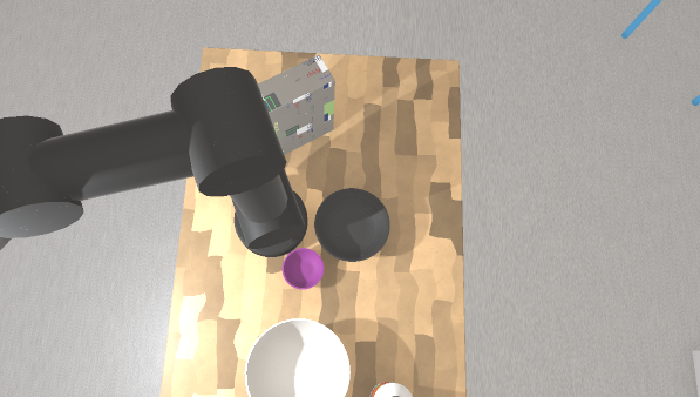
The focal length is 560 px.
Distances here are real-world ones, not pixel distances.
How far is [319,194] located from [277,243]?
0.154 meters

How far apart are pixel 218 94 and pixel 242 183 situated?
113 millimetres

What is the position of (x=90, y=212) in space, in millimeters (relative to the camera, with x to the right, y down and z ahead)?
(-930, 49, 1991)

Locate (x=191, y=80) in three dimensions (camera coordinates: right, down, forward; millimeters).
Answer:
(-184, -136, 646)

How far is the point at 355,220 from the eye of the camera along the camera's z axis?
1128 mm

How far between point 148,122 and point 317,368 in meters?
0.585

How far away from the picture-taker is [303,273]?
3.584 feet

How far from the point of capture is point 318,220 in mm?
1100

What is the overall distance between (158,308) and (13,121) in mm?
1337

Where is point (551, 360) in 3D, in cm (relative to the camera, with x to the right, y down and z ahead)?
(68.9, 55.2, 191.3)

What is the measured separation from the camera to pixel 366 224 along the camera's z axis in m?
1.126

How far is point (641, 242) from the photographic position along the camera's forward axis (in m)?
2.047

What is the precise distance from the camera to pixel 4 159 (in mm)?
659

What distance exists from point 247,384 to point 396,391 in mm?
262

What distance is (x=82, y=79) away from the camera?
213.9 centimetres

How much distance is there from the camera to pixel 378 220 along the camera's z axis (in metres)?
1.120

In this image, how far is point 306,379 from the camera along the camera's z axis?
1.035 meters

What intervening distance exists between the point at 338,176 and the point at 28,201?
62.0 centimetres
